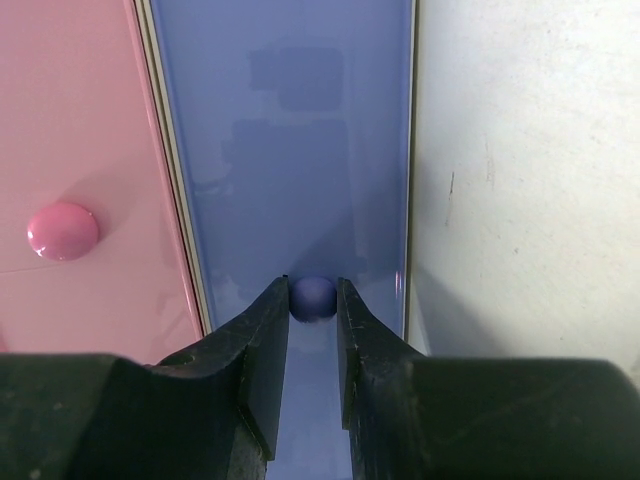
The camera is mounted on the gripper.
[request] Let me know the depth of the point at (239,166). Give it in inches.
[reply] 4.9in from the camera.
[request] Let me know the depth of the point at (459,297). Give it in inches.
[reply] 3.9in from the camera.
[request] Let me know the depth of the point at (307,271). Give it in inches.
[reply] 5.6in from the camera.
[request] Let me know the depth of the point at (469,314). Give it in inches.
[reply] 3.7in from the camera.
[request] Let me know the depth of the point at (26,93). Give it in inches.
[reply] 4.3in from the camera.
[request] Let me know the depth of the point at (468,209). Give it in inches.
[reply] 3.5in from the camera.
